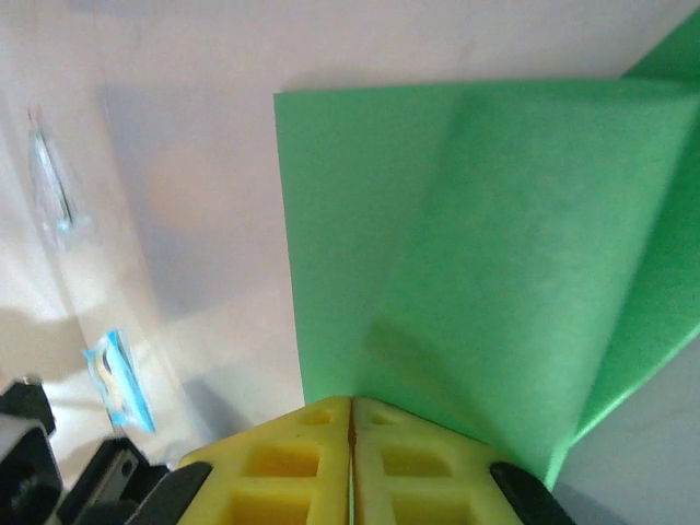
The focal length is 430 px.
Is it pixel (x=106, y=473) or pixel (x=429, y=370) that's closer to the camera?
pixel (x=429, y=370)

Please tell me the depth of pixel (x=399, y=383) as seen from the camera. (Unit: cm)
8.0

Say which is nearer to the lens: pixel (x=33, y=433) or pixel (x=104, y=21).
pixel (x=33, y=433)

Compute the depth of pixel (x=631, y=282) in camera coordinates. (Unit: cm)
4.6

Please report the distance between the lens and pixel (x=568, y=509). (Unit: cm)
6.1

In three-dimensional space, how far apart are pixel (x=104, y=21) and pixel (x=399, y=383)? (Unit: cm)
16.8

